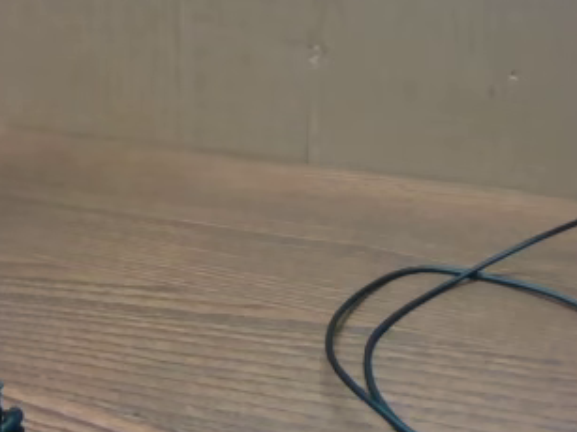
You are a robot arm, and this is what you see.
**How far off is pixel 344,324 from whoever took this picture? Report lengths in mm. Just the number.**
414

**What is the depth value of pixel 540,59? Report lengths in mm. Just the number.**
549

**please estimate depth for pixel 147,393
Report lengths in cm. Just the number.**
35.6

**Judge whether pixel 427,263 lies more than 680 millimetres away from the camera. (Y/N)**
N

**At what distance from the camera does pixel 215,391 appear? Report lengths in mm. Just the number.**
358

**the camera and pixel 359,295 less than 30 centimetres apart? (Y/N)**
N

